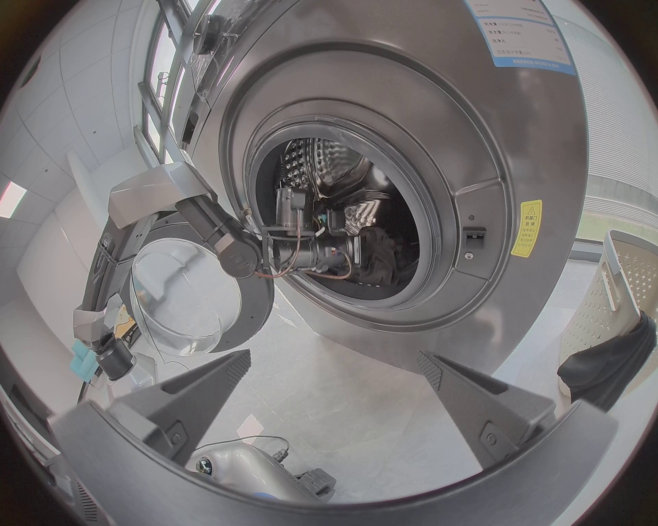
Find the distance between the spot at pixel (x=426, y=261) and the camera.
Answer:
About 18 cm from the camera.
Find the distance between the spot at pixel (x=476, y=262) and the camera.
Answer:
About 15 cm from the camera.
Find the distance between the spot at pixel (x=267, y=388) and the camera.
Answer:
About 50 cm from the camera.
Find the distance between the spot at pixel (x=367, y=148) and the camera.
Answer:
About 14 cm from the camera.
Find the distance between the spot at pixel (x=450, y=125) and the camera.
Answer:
About 9 cm from the camera.
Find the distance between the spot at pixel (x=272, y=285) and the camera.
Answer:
About 44 cm from the camera.
